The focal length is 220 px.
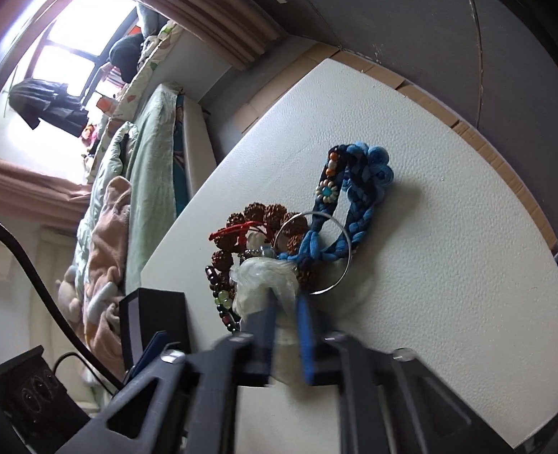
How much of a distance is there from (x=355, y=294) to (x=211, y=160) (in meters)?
0.91

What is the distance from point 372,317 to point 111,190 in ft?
2.43

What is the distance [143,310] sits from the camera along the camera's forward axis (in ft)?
0.60

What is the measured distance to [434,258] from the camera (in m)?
0.09

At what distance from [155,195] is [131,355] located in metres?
0.41

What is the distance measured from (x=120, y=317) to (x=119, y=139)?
870mm

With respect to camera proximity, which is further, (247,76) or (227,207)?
(247,76)

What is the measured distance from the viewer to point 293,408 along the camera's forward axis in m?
0.12

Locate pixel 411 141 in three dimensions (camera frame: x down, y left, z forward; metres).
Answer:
(-0.055, -0.083, 0.114)

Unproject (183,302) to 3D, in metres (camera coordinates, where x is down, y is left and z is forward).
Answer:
(0.085, 0.111, 0.228)

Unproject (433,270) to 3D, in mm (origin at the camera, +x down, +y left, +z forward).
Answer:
(22, -80, 93)

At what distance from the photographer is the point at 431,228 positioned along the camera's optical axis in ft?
0.32

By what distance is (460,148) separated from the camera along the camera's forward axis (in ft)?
0.30

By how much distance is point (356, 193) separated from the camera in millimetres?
122

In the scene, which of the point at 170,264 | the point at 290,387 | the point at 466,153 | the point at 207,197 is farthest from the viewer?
the point at 170,264

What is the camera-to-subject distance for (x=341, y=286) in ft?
0.41

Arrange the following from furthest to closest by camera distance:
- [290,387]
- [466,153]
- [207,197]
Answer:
[207,197], [290,387], [466,153]

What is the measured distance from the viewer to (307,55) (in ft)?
3.03

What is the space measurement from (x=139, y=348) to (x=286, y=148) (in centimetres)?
31.1

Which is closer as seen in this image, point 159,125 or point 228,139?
point 159,125

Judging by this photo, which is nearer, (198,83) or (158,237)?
(158,237)

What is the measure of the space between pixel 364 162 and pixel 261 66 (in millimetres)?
1471

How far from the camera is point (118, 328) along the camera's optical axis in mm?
325
